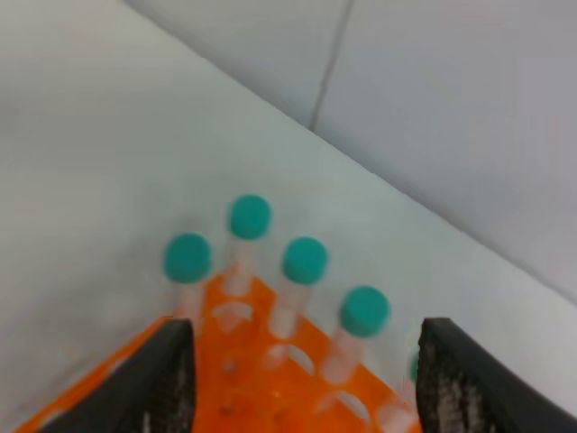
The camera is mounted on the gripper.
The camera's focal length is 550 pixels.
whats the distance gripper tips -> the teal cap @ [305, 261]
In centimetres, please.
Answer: 11.8 centimeters
